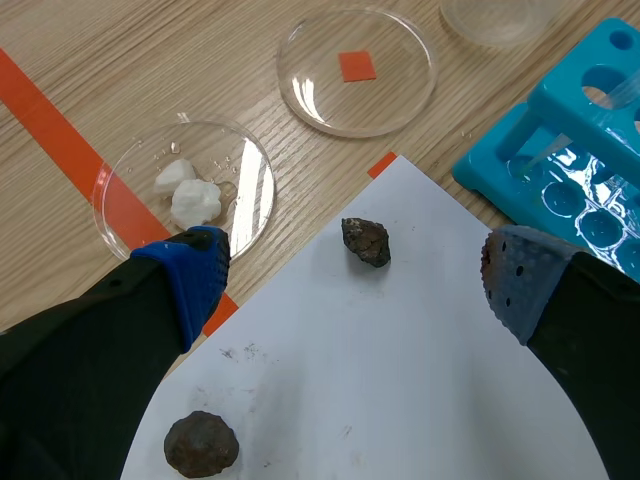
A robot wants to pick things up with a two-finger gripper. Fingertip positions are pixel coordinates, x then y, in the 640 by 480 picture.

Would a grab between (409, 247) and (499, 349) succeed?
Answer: No

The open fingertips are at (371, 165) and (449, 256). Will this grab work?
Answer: No

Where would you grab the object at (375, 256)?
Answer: [[354, 286], [371, 210]]

